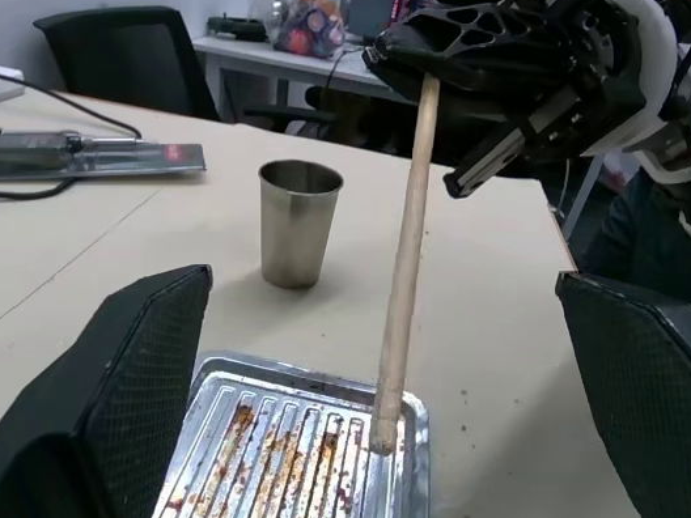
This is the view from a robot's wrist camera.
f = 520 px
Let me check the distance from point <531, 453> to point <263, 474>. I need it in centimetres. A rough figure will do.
~15 centimetres

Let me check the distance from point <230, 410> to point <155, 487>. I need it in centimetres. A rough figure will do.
~22 centimetres

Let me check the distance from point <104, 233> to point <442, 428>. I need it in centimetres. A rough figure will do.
~32 centimetres

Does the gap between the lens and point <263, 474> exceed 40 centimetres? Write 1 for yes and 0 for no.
0

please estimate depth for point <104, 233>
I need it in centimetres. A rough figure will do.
~43 centimetres

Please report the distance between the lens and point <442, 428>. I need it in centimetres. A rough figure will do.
~30 centimetres

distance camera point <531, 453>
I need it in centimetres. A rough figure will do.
~29 centimetres

